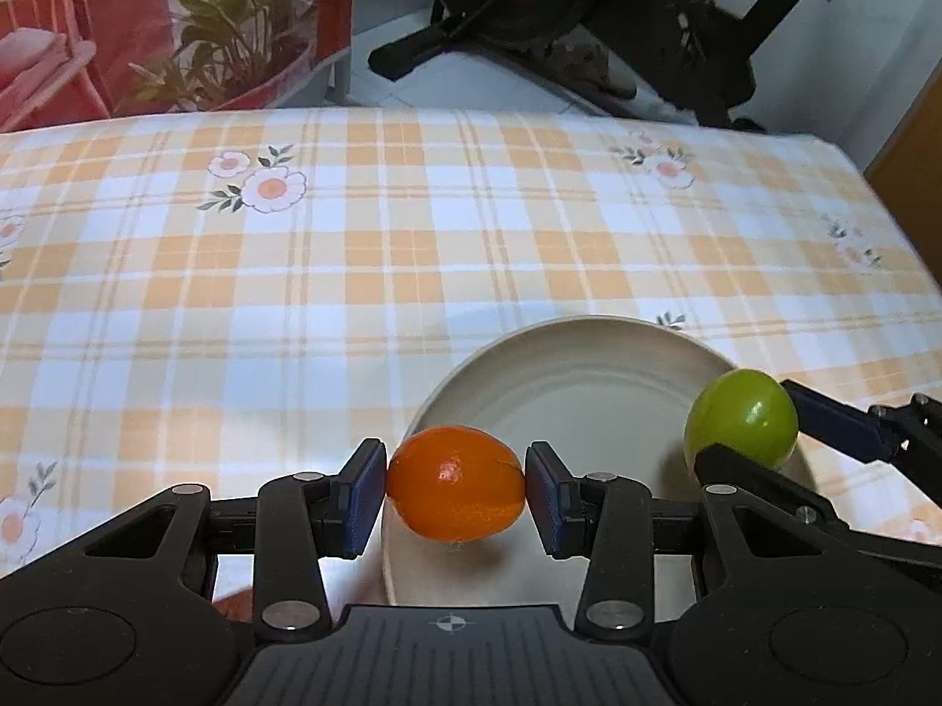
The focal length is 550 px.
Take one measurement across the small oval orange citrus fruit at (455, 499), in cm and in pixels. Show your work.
True size ≈ 3.5 cm
Opposite edges: (455, 425), (455, 543)
Apparent size = 543 - 425 = 118 px
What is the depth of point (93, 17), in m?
0.432
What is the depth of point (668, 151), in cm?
37.6
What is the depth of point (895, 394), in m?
0.275
